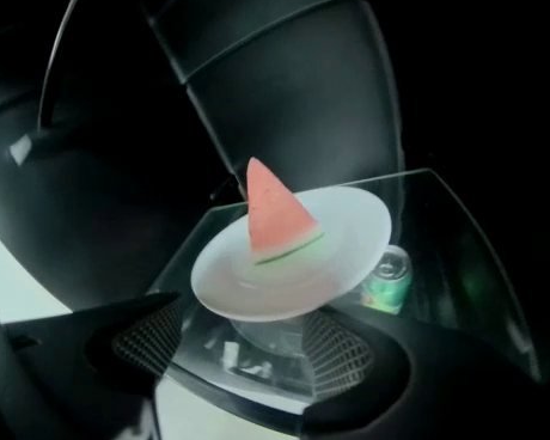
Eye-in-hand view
How far away from the viewer does point (154, 234) sit?

18.2cm.

Estimate the camera's range to point (207, 215).

25.9cm.

What is the depth value of point (175, 60)?

19.6cm.

depth from camera for point (281, 48)

17.6cm.

